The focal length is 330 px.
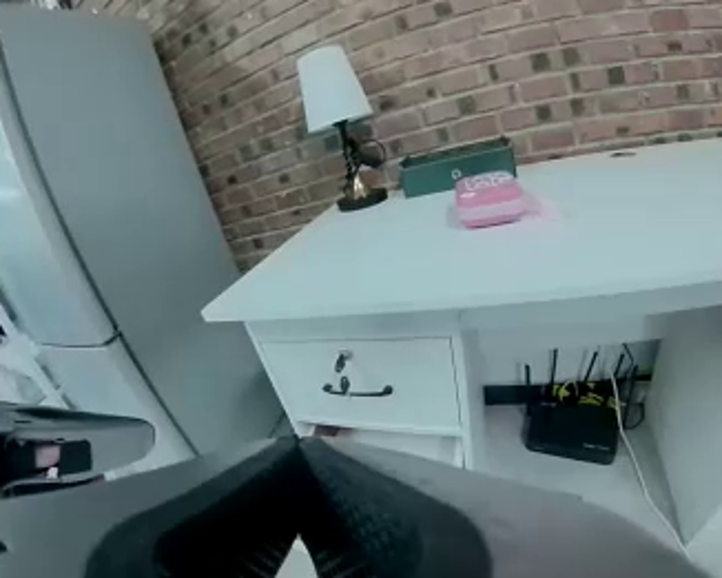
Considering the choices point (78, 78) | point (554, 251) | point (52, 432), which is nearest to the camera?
point (52, 432)

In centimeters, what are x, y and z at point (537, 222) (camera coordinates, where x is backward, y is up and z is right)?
(-47.9, 9.6, 26.5)

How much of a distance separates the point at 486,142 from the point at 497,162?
0.428 ft

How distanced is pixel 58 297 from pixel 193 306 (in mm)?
401

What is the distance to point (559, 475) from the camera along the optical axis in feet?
2.870

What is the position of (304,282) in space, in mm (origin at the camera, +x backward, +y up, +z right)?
(-501, 10, -85)

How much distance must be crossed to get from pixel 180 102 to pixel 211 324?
808 mm

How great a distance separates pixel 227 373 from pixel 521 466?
3.242 feet

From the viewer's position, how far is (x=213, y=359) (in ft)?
3.281

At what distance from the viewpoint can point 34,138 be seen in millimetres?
473

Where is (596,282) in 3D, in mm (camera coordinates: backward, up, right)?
(-311, 5, 237)

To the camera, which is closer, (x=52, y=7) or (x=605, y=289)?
(x=605, y=289)

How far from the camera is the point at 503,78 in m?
0.758

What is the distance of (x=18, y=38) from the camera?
396 mm

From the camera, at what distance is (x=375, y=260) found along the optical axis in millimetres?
511

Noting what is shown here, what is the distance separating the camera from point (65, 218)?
55.3cm

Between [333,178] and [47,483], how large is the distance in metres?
0.989

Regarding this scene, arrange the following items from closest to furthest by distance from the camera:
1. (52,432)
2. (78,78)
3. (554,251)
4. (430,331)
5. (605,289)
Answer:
(52,432) → (605,289) → (554,251) → (430,331) → (78,78)

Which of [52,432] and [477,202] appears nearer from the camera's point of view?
[52,432]

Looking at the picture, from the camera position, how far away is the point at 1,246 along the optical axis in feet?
1.961

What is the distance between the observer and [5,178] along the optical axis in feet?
1.513

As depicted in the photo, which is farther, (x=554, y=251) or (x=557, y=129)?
(x=557, y=129)

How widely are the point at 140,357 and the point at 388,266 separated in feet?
2.238
